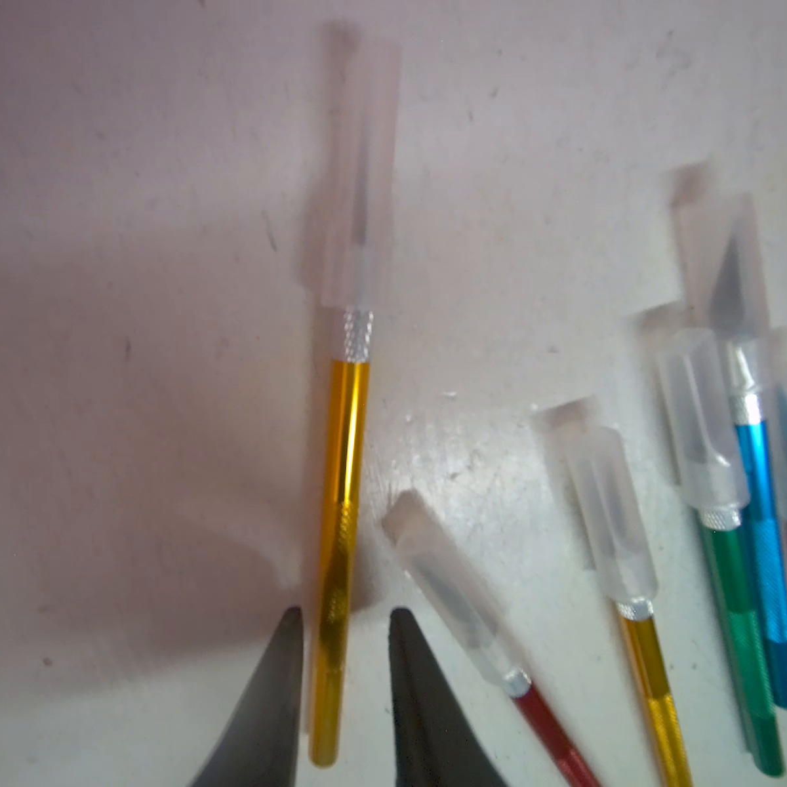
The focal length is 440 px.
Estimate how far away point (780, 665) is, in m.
0.12
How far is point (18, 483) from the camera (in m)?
0.09
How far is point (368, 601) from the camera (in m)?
0.10
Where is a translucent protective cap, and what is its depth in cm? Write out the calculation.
Position in the image: (704, 433)
Edges: (680, 331), (719, 510)
Size in the image = √((719 − 680)² + (510 − 331)²) = 183 px
Actual size ≈ 4.3 cm
Distance = focal length × actual size ÷ size in the image = 440 × 4.3 ÷ 183 = 10.3 cm
